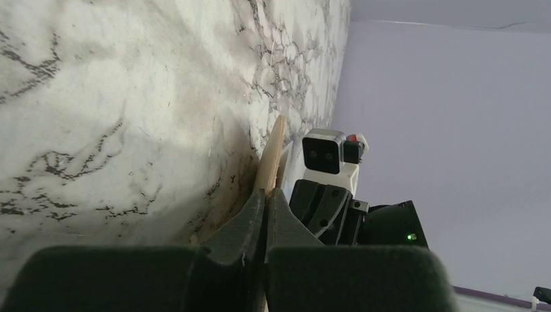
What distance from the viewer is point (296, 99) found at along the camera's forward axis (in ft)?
1.038

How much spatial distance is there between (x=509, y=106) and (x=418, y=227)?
2.029 feet

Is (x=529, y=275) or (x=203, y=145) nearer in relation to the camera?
(x=203, y=145)

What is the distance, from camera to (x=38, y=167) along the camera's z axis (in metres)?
0.066

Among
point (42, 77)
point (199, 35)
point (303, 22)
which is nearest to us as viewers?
point (42, 77)

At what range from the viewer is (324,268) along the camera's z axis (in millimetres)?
32

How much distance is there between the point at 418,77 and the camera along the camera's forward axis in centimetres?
77.0

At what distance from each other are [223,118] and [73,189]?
0.085 metres

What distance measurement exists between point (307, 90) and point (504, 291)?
67.5 cm

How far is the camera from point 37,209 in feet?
0.220

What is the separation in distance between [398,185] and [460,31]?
0.448m

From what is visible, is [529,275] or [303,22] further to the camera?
[529,275]

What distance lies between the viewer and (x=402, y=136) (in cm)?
75.4

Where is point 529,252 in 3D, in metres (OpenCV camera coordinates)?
(0.576, 0.219, 0.642)

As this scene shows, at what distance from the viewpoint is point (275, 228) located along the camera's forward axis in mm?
91

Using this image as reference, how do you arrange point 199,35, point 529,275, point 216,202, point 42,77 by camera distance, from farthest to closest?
point 529,275, point 216,202, point 199,35, point 42,77

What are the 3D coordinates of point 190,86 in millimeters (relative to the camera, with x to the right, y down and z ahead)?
(-34, -28, 118)

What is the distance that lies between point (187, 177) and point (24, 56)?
75 mm

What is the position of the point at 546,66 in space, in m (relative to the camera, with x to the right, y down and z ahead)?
(0.666, -0.219, 0.697)

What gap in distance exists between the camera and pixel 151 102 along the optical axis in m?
0.097

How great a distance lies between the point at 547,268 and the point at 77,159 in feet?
2.934

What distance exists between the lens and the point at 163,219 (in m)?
0.116
